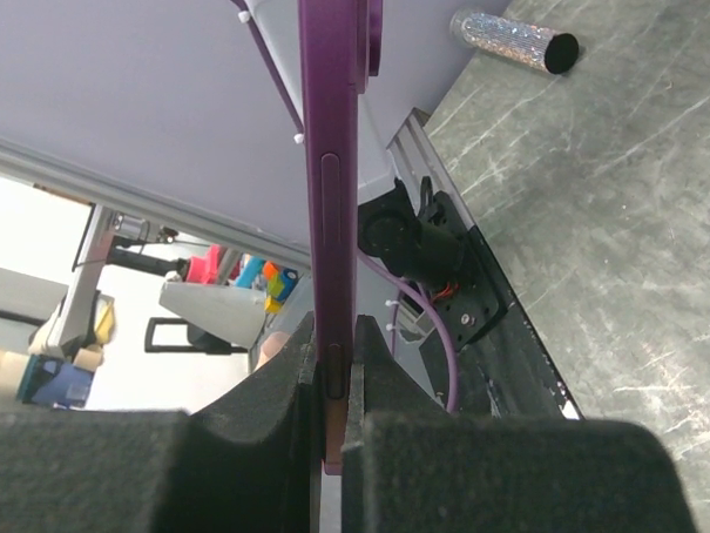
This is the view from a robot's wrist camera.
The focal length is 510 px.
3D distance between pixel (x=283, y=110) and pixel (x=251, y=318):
461 mm
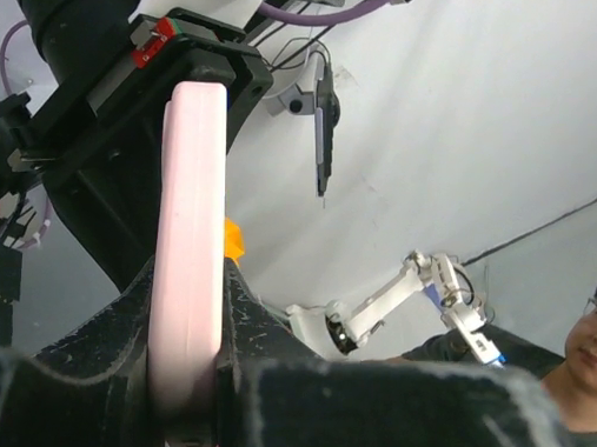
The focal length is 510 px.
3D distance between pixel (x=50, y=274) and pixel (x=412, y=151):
1242 mm
